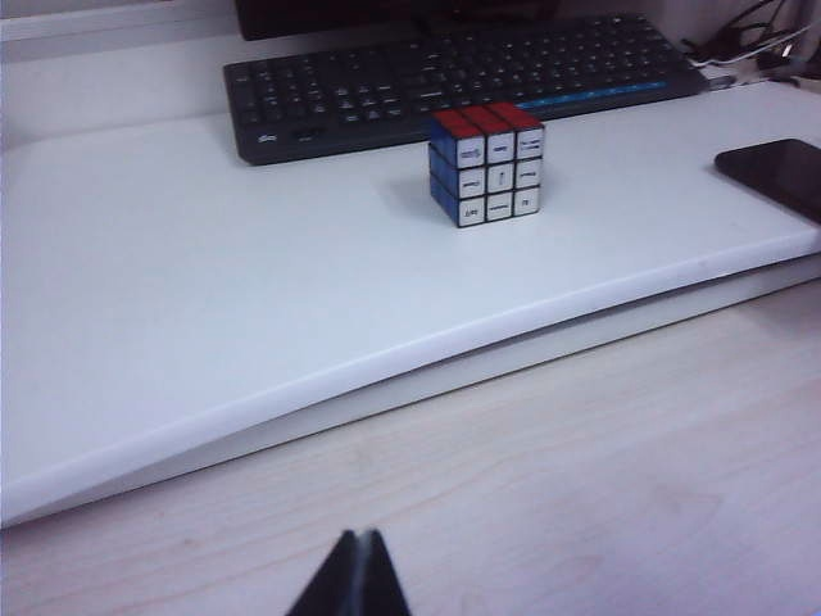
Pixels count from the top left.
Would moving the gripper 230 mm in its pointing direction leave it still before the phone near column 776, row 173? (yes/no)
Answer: Yes
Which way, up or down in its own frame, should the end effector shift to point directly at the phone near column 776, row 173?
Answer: Down
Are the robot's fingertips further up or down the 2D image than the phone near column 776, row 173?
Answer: Down
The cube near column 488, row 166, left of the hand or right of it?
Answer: Right
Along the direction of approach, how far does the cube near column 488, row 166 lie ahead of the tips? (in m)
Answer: About 0.289 m
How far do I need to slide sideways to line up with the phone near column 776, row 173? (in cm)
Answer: Right by 24.0 cm
